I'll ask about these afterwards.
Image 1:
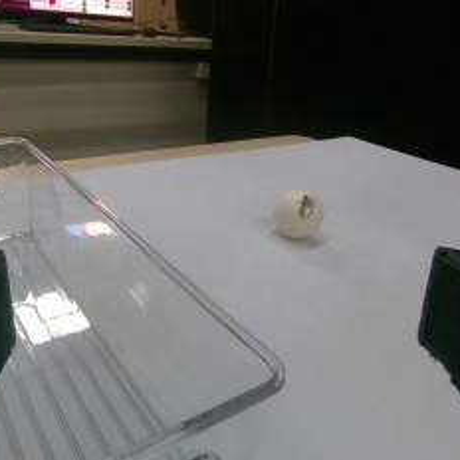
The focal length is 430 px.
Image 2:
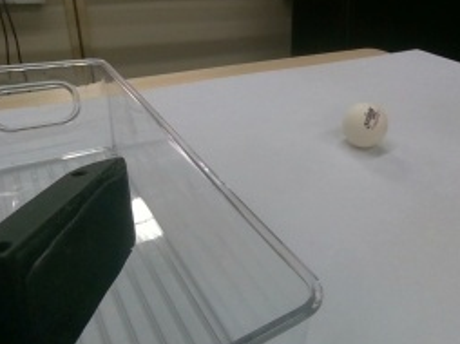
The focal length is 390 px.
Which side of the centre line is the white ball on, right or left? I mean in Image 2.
Right
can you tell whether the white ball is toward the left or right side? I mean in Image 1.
Right
